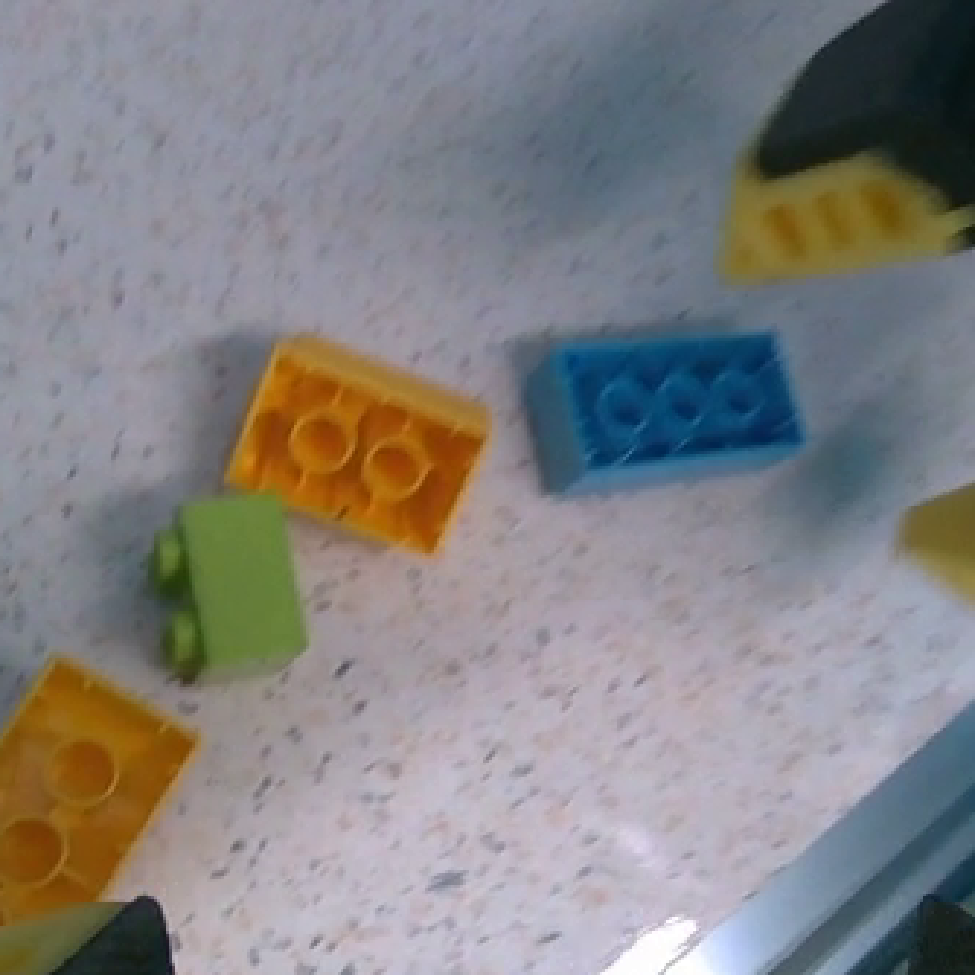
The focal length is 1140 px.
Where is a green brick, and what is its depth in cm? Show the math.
Pixel: (219, 560)
Opposite edges: (211, 498), (241, 673)
Apparent size = sqrt((241 - 211)**2 + (673 - 498)**2) = 178 px
True size ~ 3.4 cm
Distance from the camera = focal length * true size / apparent size = 1140 * 3.4 / 178 = 21.8 cm
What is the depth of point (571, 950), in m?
0.25
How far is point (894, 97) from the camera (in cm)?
15.8
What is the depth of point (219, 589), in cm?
21.1
